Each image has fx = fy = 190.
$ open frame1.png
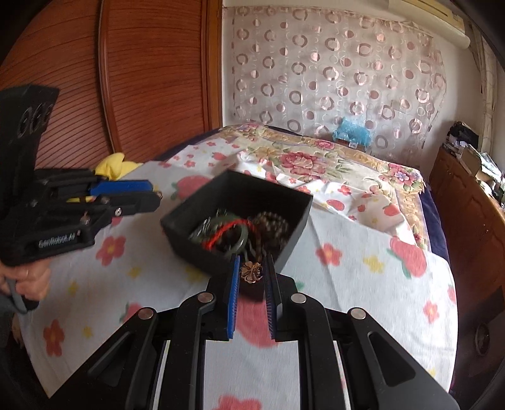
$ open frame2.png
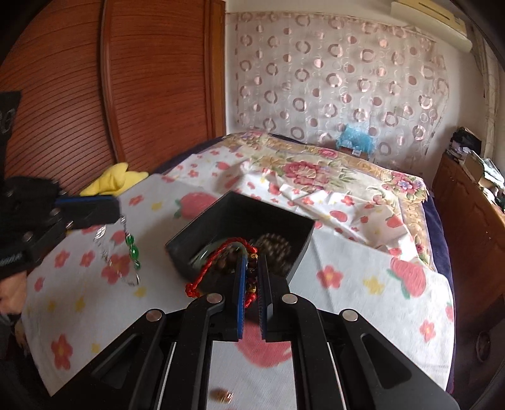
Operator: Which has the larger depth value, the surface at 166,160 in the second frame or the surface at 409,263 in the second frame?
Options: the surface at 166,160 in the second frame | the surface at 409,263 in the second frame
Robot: the surface at 166,160 in the second frame
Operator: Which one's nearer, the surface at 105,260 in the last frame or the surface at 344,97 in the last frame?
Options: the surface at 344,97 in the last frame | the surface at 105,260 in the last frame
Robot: the surface at 105,260 in the last frame
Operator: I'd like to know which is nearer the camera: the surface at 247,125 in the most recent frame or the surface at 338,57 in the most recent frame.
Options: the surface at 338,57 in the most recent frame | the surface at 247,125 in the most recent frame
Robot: the surface at 338,57 in the most recent frame
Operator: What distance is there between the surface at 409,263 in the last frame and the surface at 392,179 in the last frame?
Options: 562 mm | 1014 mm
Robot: 1014 mm
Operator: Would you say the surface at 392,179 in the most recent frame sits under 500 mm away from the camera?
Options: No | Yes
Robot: No
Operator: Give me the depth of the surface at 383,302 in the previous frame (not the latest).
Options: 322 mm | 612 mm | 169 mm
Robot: 169 mm
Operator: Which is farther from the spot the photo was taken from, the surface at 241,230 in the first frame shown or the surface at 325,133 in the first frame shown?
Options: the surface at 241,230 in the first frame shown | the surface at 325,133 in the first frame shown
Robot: the surface at 325,133 in the first frame shown
